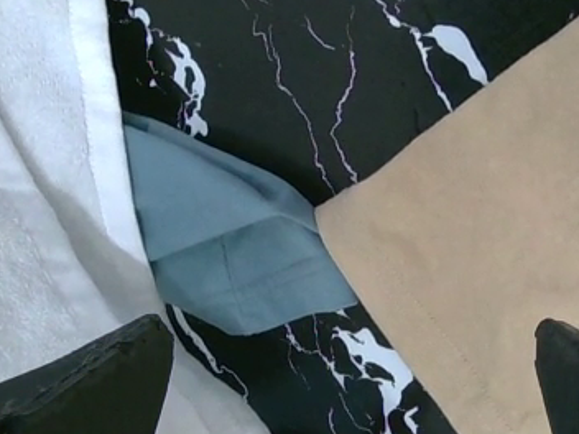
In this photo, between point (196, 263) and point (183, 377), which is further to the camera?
point (196, 263)

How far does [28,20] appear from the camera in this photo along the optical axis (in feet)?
0.968

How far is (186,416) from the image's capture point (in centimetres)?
23.3

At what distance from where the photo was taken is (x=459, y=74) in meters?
0.213

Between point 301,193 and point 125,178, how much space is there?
0.080m

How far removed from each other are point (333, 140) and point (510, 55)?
0.076m

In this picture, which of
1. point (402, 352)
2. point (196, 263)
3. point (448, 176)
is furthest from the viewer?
point (196, 263)

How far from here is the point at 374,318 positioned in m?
0.251

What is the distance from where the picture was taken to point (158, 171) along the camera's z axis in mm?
283

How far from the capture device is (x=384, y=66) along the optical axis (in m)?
0.229

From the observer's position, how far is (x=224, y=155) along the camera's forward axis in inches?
10.87

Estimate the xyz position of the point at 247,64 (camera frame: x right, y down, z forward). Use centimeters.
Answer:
(-1.6, -6.1, 26.6)

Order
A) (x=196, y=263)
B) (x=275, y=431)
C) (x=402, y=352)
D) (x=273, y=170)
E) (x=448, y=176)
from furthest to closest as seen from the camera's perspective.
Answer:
(x=275, y=431) → (x=196, y=263) → (x=273, y=170) → (x=402, y=352) → (x=448, y=176)

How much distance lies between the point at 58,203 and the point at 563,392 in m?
0.228

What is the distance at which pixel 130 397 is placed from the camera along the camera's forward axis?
0.128m

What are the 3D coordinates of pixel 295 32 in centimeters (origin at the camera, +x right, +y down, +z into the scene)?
(0.3, -7.0, 24.7)

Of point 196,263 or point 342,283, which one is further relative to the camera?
point 196,263

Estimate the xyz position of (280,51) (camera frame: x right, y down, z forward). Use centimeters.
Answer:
(-0.3, -6.4, 25.4)

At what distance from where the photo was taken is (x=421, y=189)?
0.230 meters

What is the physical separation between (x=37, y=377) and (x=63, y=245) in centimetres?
17.6

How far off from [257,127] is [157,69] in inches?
2.33

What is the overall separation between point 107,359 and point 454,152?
0.144 meters

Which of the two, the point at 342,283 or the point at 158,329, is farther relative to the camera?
the point at 342,283
